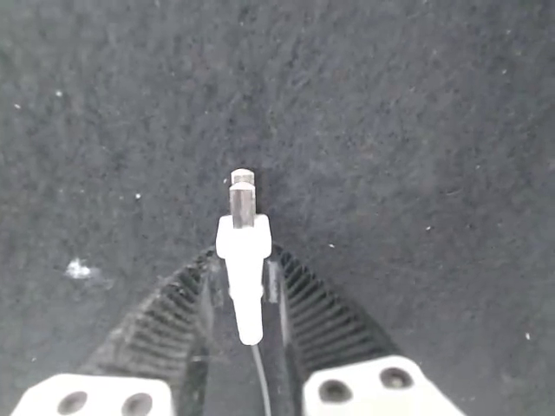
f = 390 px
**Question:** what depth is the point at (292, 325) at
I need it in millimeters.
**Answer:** Somewhere near 91 mm.

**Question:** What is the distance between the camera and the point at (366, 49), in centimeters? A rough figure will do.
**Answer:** 11 cm, roughly.

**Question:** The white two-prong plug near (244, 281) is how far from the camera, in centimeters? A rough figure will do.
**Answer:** 11 cm, roughly.

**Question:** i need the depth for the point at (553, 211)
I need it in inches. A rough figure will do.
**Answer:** That's 5 in.

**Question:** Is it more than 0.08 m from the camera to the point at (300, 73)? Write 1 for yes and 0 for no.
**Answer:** 1

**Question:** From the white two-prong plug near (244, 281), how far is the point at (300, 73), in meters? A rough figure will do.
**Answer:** Close to 0.06 m.

